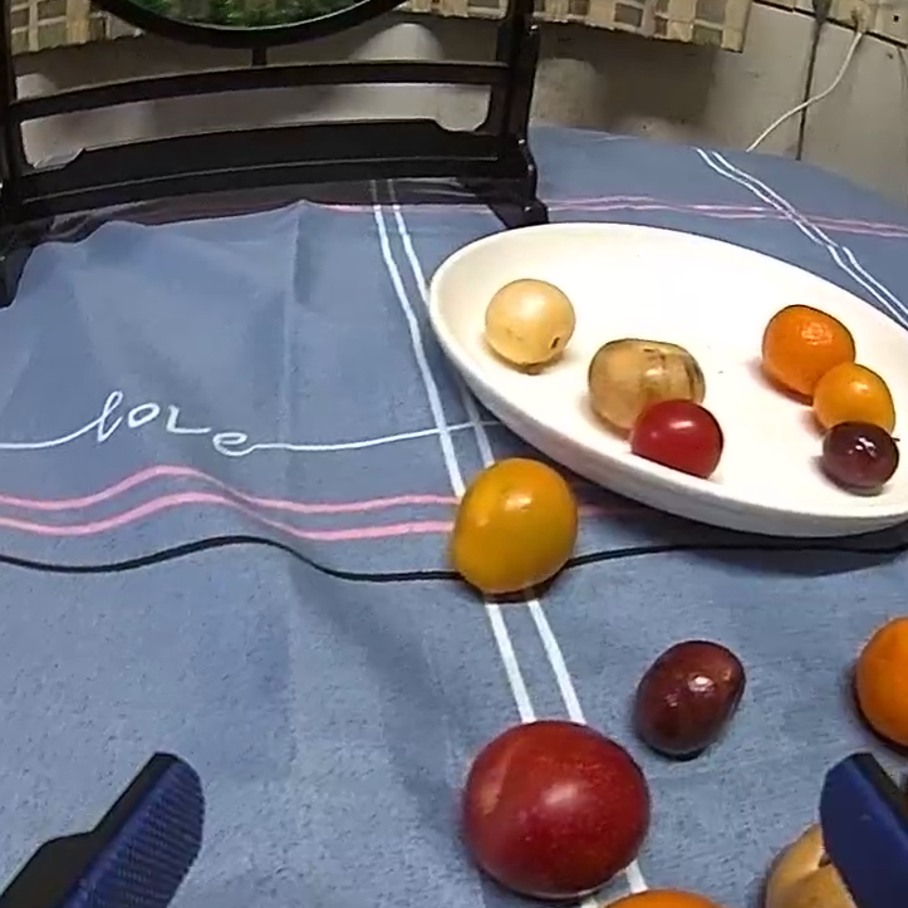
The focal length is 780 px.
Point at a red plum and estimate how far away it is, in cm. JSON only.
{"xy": [554, 806], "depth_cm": 15.3}
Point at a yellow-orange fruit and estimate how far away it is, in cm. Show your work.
Position in the image: (513, 524)
Opposite edges: (500, 598), (530, 458)
Span in the image = sqrt((530 - 500)**2 + (598 - 458)**2) = 143 px
Real span ~ 4.4 cm
Depth = focal length * real span / span in the image = 780 * 4.4 / 143 = 24.0 cm
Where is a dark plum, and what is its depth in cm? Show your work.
Position in the image: (688, 697)
Opposite edges: (651, 750), (721, 646)
Span in the image = sqrt((721 - 651)**2 + (750 - 646)**2) = 125 px
Real span ~ 3.4 cm
Depth = focal length * real span / span in the image = 780 * 3.4 / 125 = 21.2 cm
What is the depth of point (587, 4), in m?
0.868
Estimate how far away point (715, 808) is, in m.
0.195
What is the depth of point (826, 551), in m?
0.272
